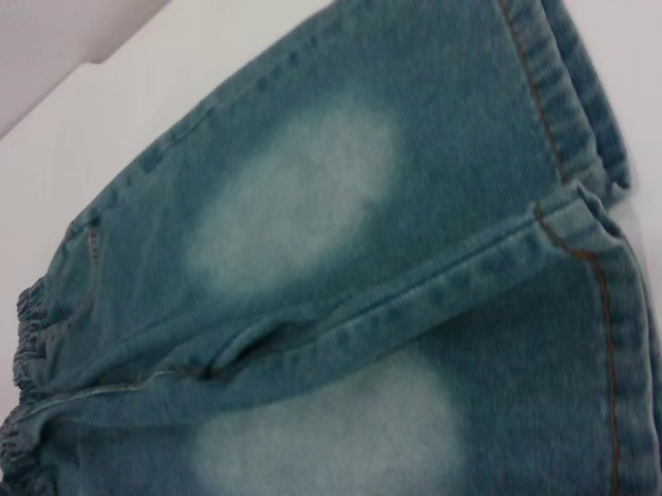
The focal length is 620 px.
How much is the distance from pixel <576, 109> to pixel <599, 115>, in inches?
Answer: 0.4 inches
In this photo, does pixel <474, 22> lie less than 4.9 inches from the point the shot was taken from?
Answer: No
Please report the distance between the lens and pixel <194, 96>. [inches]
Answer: 18.5 inches
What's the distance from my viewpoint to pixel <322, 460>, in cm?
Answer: 30.2 centimetres
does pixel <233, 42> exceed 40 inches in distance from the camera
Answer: No
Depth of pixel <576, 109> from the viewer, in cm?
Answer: 25.5 centimetres
